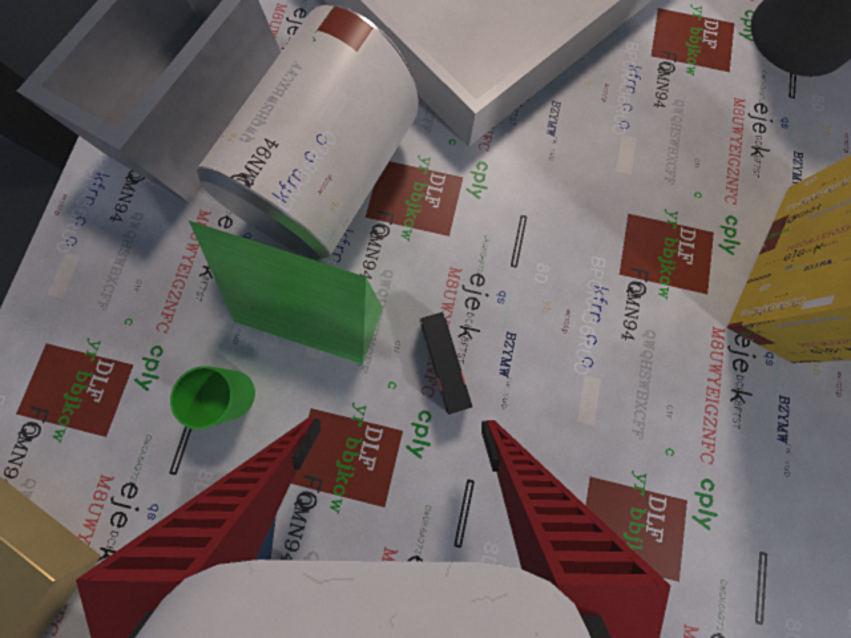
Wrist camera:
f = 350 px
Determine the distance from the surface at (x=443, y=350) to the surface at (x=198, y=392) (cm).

14.2

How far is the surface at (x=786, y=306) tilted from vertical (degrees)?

0

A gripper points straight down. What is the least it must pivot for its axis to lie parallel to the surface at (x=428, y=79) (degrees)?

1

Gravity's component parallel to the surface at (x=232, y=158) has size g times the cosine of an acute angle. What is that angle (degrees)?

80

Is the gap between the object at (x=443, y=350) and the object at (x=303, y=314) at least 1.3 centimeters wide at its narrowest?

Yep.

